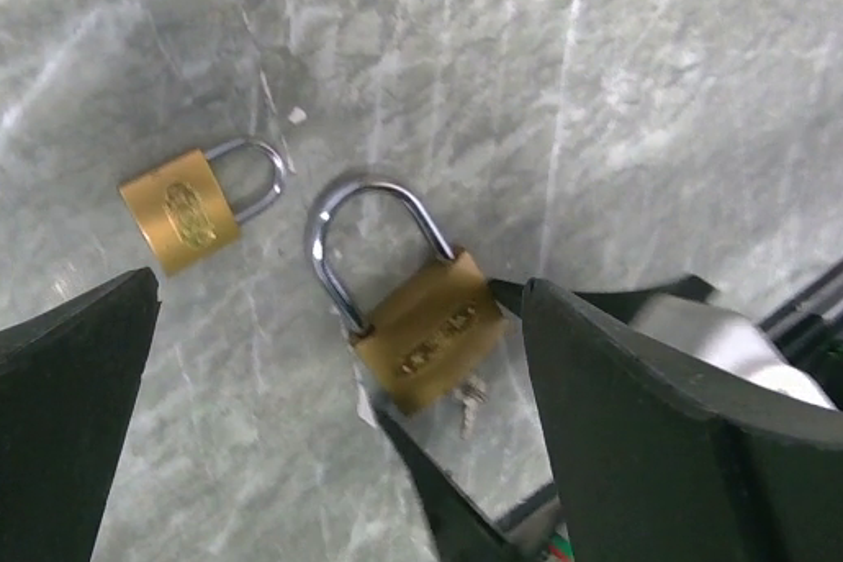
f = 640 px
**Question:** How far away from the viewer does the padlock at (x=439, y=323) sit? Report lengths in m. Answer in a sentence.
**Answer:** The depth is 0.287m.

**Question:** Determine whether the padlock at (x=439, y=323) is narrower than 0.08m.
**Answer:** yes

**Question:** How far back from the lens is the curved silver steel shackle at (x=344, y=187)? Report lengths in m. Answer in a sentence.
**Answer:** The depth is 0.266m.

